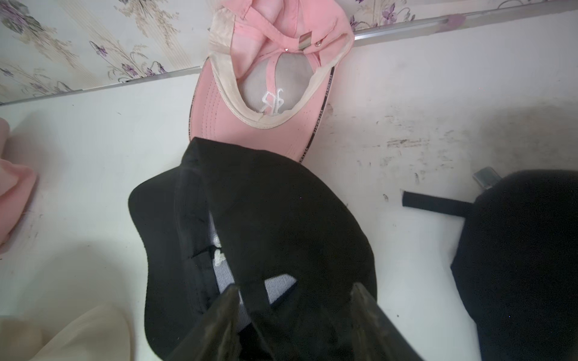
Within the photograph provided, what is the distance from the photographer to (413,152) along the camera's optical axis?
23.6cm

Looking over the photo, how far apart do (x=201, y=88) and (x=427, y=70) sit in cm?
29.3

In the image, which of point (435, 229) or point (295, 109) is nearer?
point (435, 229)

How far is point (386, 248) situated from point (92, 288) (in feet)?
1.21

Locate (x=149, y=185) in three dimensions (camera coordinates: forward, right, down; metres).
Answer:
(0.197, -0.138, 0.006)

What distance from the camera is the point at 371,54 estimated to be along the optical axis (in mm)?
291

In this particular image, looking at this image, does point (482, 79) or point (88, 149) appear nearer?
point (482, 79)

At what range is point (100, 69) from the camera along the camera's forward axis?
396mm

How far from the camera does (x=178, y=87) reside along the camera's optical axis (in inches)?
13.80

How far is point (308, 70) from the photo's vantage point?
0.936 feet

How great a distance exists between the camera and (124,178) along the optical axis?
31.0 centimetres

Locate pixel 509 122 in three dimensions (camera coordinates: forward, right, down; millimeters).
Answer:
(225, 243, -59)

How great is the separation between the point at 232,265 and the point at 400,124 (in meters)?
0.24

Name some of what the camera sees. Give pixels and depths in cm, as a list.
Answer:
- upturned black cap [281,202]: 13.7 cm
- pink cap [266,78]: 28.7 cm

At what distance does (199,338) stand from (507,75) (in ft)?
1.24

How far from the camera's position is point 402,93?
26.2 centimetres

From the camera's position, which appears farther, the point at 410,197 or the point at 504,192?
the point at 410,197

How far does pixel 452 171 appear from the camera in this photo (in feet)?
0.72
